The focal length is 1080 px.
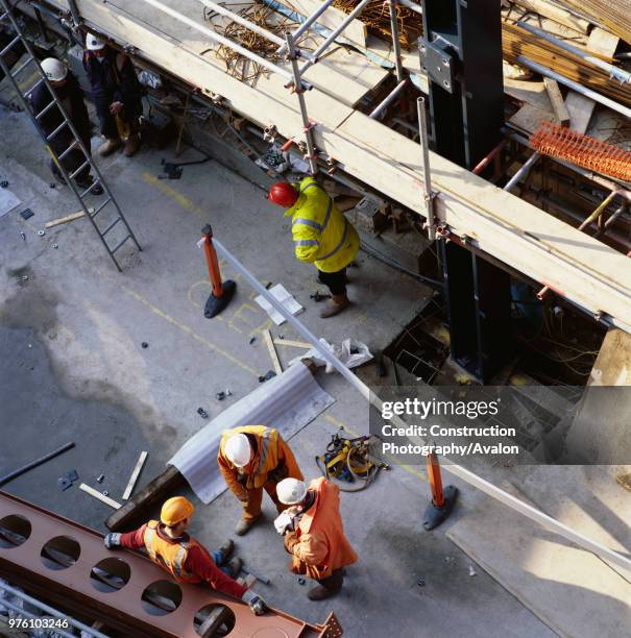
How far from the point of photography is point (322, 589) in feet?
37.2

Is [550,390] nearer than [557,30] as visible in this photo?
No

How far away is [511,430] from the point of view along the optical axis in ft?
43.1

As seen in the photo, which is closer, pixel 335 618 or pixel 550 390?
pixel 335 618

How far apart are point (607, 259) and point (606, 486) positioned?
10.4 feet

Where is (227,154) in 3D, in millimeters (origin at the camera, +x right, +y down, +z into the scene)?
(-1226, -2299, 15102)

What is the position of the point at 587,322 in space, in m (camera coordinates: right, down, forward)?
(3.54, 0.05, 14.05)

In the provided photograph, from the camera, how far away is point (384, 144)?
10875 mm

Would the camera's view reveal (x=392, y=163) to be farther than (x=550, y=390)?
No

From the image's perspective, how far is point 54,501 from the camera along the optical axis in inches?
500

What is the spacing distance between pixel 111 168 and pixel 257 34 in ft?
13.5

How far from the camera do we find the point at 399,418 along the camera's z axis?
12836mm

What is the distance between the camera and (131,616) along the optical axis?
1062 centimetres

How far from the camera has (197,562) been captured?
34.2 feet

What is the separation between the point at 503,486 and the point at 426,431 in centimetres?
121

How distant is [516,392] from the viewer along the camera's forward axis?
13.5 metres

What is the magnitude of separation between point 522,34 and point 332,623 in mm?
6218

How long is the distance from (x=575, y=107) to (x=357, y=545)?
5.16 meters

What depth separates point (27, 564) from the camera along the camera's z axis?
10.9 metres

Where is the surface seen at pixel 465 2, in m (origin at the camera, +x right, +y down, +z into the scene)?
(1.30, -2.73, 9.32)

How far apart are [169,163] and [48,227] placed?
6.34 feet
